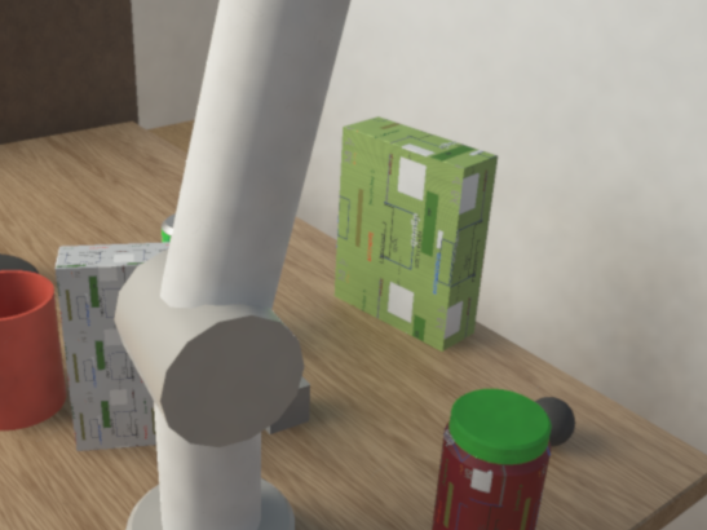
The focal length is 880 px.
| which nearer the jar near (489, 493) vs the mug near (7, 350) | The jar. |
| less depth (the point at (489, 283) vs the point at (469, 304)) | The point at (469, 304). |
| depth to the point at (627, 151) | 1016 mm. |
